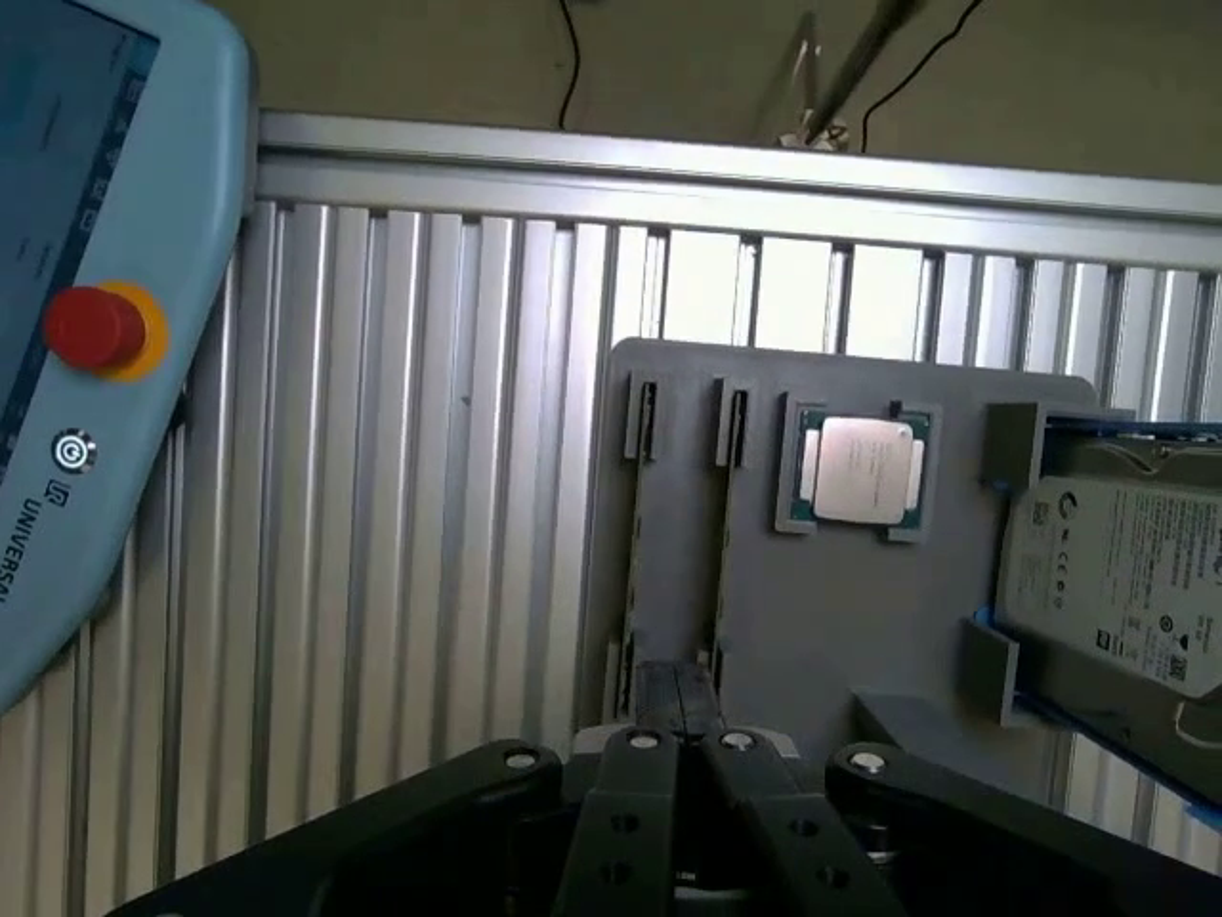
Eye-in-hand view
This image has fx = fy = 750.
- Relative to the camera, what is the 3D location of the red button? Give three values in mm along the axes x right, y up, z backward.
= -181, 50, -260
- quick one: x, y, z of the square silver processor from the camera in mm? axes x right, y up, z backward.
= 107, 2, -305
